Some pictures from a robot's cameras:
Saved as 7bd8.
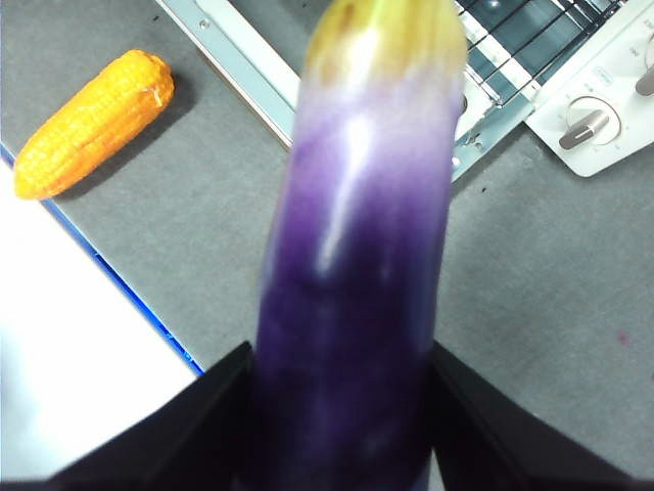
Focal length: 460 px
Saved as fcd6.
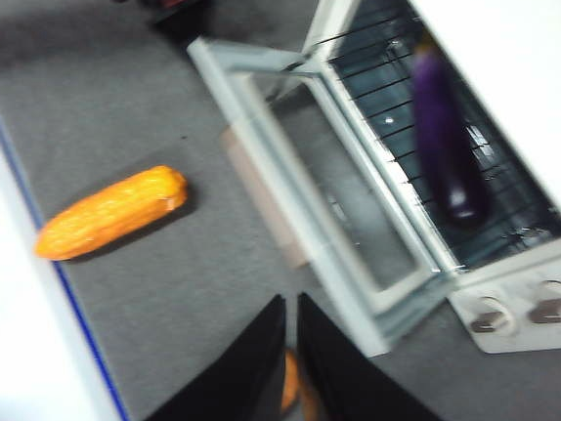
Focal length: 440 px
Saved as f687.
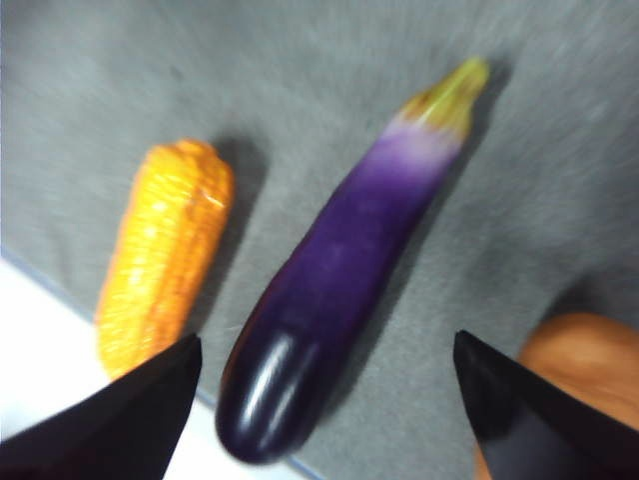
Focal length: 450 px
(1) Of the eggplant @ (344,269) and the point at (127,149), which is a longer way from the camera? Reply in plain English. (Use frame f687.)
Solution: The more distant is the point at (127,149).
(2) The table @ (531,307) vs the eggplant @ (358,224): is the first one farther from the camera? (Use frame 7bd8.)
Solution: Yes
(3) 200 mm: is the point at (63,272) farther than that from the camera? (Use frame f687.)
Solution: Yes
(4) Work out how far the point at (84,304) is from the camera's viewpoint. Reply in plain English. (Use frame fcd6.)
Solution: Around 392 mm.
